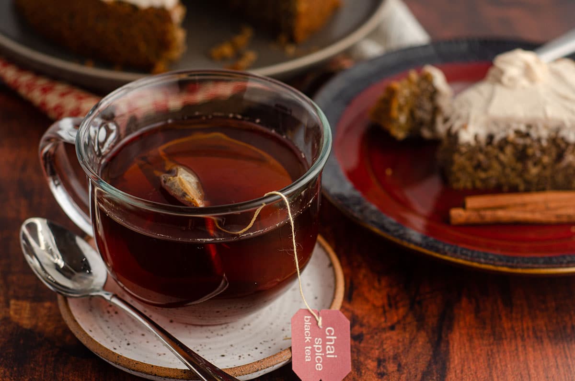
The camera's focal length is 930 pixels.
Measured from the camera, the farther of the spoon bowl located at 61,258 and the glass teacup located at 191,236 is the spoon bowl.
The tea bag located at 183,185 is at a depth of 36.2 centimetres.
The distance from the glass teacup located at 191,236 to the spoon bowl located at 61,258 is 9.4 centimetres.
The depth of the surface at 310,278 is 41.1 centimetres.
Between the surface at 194,297 and the surface at 574,319, the greater distance from the camera belongs to the surface at 574,319.
By my estimate, the surface at 557,291 is 43.6 centimetres from the camera.
